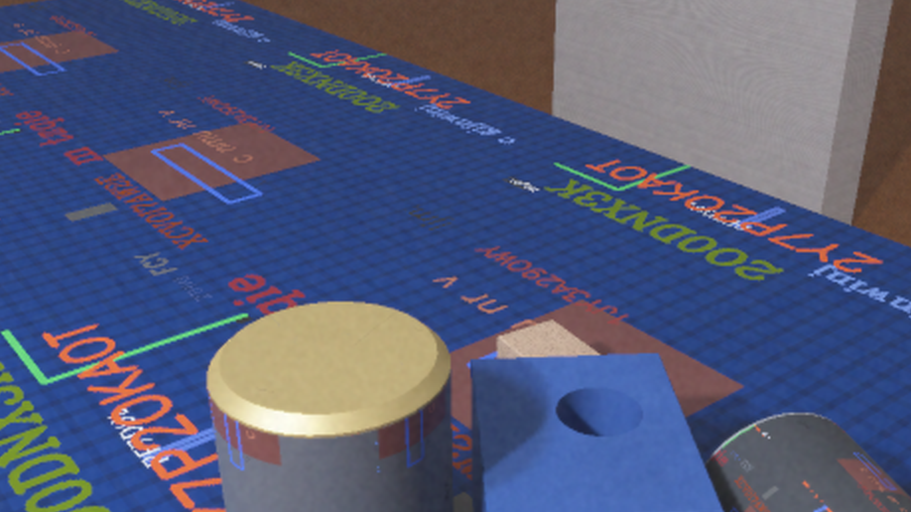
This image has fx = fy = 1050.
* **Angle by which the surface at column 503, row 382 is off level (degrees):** 0 deg
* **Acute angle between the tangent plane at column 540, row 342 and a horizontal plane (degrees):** 0 deg
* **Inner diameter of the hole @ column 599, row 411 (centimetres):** 3.1 cm
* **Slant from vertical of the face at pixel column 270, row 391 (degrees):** 90 deg
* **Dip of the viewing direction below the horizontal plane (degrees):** 26 deg
